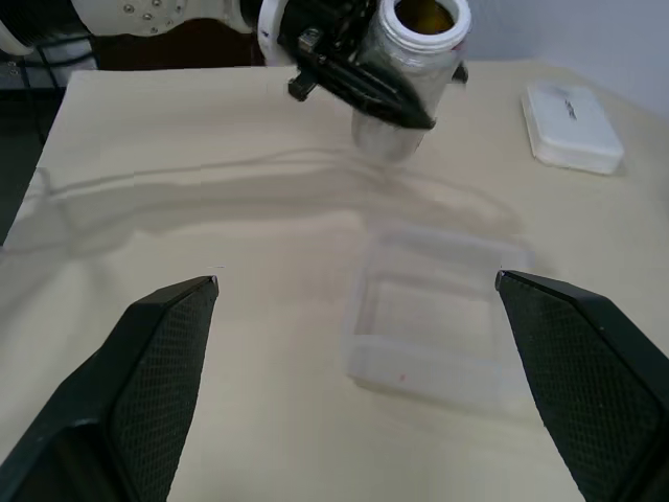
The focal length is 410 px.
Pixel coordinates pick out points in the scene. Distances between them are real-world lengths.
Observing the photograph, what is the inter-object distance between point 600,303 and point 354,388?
0.589ft

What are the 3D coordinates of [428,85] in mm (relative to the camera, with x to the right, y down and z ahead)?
(55, -90, 229)

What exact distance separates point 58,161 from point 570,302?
17.36 inches

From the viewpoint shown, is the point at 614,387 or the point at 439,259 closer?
the point at 614,387

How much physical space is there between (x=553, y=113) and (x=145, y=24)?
467 mm

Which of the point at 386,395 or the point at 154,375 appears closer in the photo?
the point at 154,375

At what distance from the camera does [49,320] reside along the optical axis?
260mm

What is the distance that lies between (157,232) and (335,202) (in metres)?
0.15

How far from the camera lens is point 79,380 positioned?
5.9cm

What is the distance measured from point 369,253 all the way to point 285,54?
6.07 inches

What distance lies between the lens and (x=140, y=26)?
0.25 meters

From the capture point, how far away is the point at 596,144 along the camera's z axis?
44.9cm

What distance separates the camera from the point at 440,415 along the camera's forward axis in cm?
22.5

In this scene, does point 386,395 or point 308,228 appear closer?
point 386,395

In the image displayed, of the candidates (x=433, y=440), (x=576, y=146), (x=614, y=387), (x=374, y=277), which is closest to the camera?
(x=614, y=387)

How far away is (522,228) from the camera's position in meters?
0.36

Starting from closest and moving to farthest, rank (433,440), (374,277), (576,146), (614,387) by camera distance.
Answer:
1. (614,387)
2. (433,440)
3. (374,277)
4. (576,146)

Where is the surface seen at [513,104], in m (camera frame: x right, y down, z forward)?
(0.261, -0.201, 0.577)

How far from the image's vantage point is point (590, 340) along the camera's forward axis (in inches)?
2.73

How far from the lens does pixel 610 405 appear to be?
0.06 m

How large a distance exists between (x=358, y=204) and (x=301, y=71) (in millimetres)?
153

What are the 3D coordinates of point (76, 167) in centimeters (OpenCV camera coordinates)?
(-23.4, -7.3, 38.1)

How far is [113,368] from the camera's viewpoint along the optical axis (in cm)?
6.1
